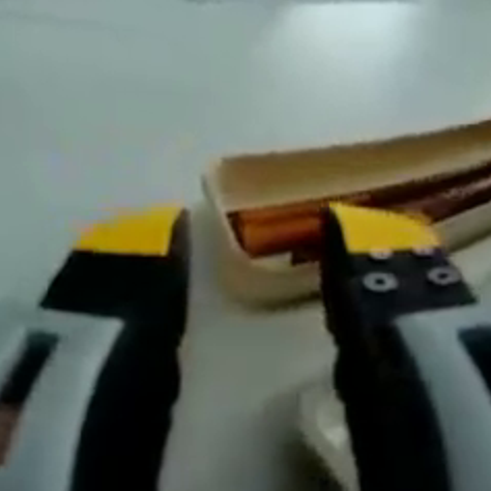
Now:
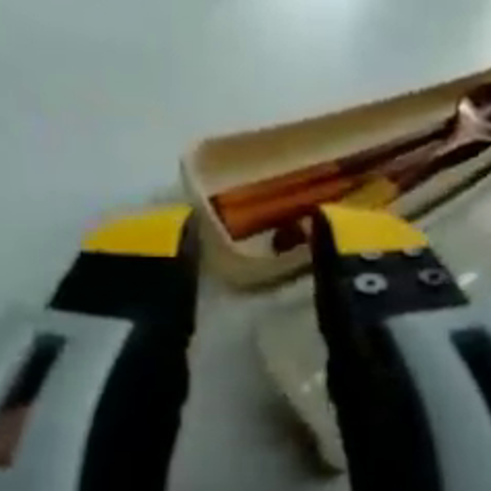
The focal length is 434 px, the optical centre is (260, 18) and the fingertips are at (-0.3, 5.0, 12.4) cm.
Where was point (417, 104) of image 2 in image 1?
[459, 141]
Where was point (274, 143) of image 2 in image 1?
[302, 170]
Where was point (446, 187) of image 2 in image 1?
[490, 222]
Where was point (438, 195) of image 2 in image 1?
[481, 230]
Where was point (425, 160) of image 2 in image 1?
[466, 193]
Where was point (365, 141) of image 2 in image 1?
[403, 175]
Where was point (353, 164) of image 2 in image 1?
[388, 196]
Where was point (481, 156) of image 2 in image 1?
out of view
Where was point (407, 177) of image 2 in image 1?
[444, 208]
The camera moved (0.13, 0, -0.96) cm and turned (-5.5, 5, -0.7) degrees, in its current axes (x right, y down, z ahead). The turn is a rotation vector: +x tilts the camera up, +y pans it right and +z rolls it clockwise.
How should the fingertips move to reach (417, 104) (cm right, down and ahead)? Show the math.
Same point in image 1: (459, 141)
Lens distortion: too large to triangulate
Depth ≈ 20.8 cm
Right of the camera ≈ 8.0 cm
Down from the camera ≈ 4.4 cm
From the fingertips = (right, down, depth) - fingertips = (8.0, 4.4, 20.8) - (-0.3, 5.0, 12.4) = (8.3, -0.6, 8.4) cm
Would closing now pinch that exact spot? no
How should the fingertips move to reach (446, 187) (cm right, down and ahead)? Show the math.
Same point in image 1: (490, 222)
Lens distortion: too large to triangulate
Depth ≈ 15.9 cm
Right of the camera ≈ 7.8 cm
Down from the camera ≈ 7.0 cm
From the fingertips = (right, down, depth) - fingertips = (7.8, 7.0, 15.9) - (-0.3, 5.0, 12.4) = (8.1, 2.0, 3.5) cm
Would closing now pinch that exact spot? no
